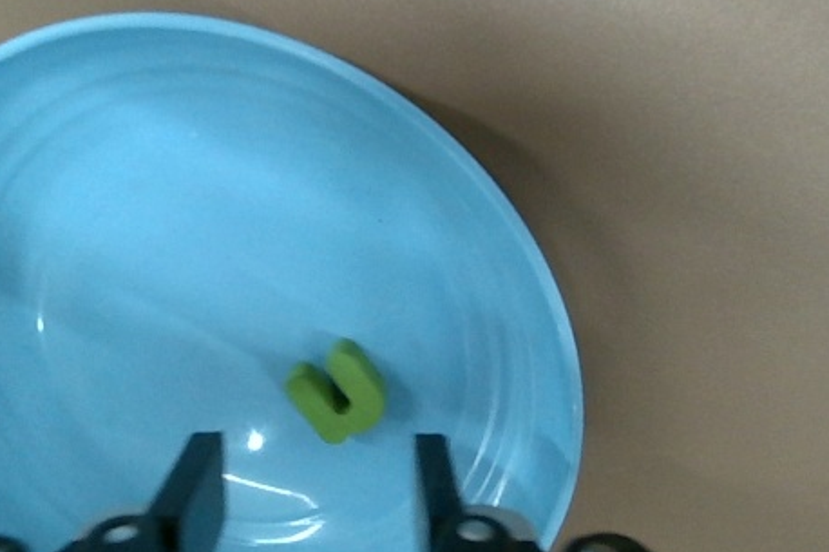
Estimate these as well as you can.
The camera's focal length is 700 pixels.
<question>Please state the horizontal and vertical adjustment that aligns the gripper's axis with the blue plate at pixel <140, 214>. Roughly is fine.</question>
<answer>Shift 5 cm to the left and 6 cm up.</answer>
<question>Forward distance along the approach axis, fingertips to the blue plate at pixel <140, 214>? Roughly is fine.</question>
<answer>3 cm or so.</answer>
